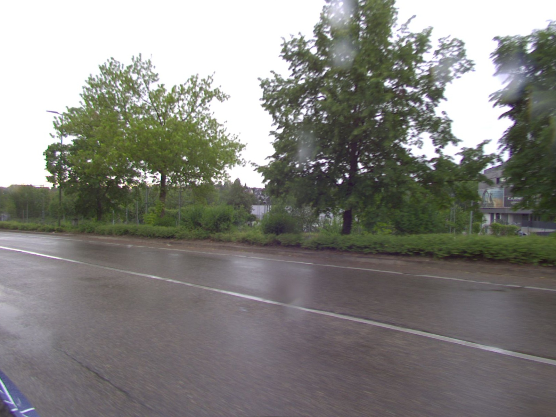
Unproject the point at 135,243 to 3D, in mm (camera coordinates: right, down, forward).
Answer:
(-6023, 1424, 14620)

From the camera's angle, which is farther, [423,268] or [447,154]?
[447,154]

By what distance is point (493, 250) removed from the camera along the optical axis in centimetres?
805

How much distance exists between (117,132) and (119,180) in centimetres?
609

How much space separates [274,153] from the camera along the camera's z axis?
39.8 feet

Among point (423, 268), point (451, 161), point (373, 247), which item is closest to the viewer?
point (423, 268)

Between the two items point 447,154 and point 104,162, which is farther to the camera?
point 104,162

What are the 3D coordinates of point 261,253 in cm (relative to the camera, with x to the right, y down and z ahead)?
(-52, 134, 1065)

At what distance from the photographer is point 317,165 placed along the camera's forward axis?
39.6 feet

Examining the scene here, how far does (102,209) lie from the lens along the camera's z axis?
23.1 metres

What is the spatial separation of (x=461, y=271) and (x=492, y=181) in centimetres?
431

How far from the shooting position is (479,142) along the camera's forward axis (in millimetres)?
10885

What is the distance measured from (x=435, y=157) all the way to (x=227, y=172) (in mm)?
11603

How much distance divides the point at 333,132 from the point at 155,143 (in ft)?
28.5

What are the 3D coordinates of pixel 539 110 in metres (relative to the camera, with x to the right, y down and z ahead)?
(7.19, -2.62, 9.60)

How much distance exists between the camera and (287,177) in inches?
438

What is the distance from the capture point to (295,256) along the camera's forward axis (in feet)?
32.7

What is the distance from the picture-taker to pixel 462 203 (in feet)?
38.4

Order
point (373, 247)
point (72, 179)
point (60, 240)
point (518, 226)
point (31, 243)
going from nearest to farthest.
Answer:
point (373, 247) → point (31, 243) → point (60, 240) → point (72, 179) → point (518, 226)

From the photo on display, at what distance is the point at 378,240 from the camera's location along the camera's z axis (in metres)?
9.50

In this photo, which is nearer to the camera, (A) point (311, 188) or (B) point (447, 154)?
(A) point (311, 188)

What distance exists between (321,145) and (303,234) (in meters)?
2.88

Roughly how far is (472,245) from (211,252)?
7.32 meters
